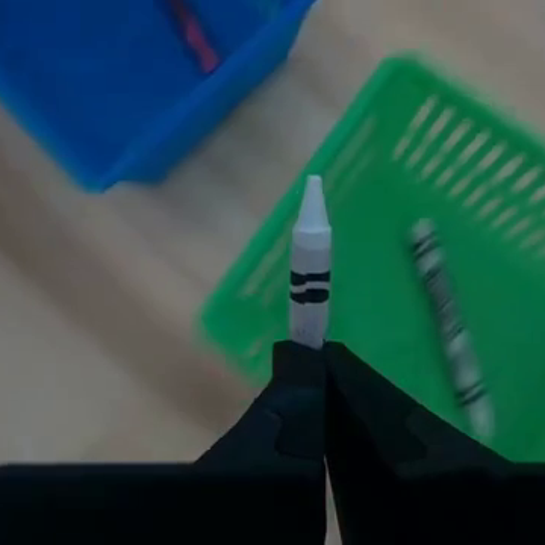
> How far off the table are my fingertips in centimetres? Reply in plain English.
The drop is 9.8 cm.
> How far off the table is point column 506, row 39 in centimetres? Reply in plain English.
It's 0.0 cm up.
